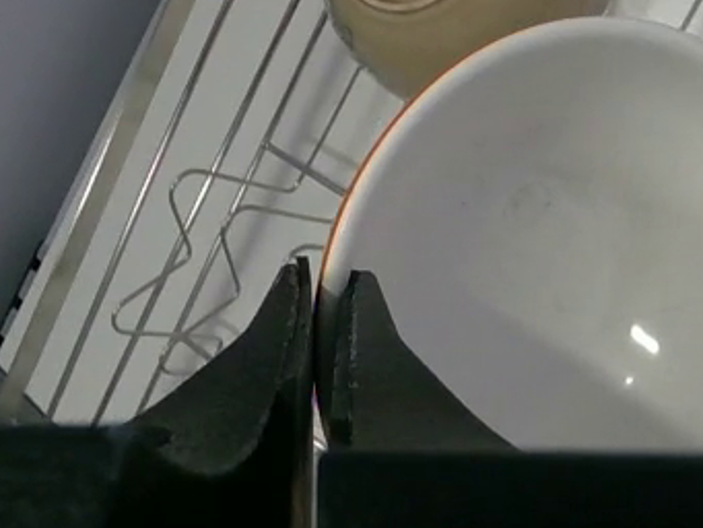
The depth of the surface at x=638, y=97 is 166 millimetres.
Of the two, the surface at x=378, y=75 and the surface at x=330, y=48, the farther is the surface at x=330, y=48.
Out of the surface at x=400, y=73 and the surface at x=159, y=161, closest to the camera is the surface at x=400, y=73.
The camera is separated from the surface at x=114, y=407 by 473 millimetres.
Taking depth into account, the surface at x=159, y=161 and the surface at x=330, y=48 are 106 millimetres apart.
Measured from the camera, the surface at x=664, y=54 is 154 millimetres away.
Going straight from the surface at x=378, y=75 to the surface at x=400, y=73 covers 18 millimetres.
